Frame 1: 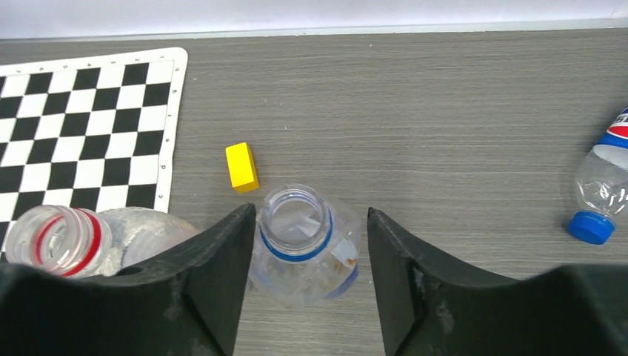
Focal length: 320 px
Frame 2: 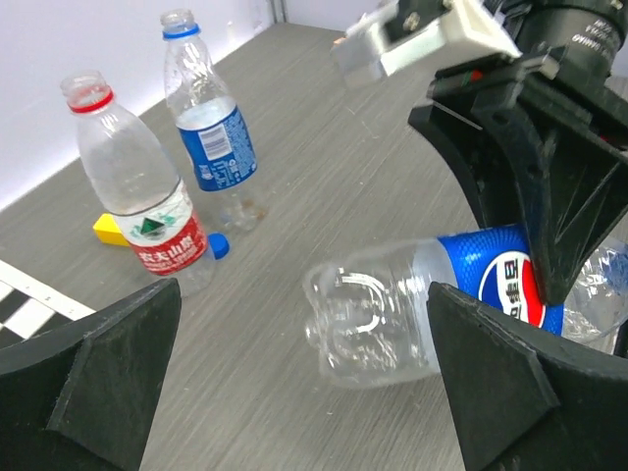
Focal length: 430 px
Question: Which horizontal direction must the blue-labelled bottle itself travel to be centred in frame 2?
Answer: right

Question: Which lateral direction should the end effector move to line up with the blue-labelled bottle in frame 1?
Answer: right

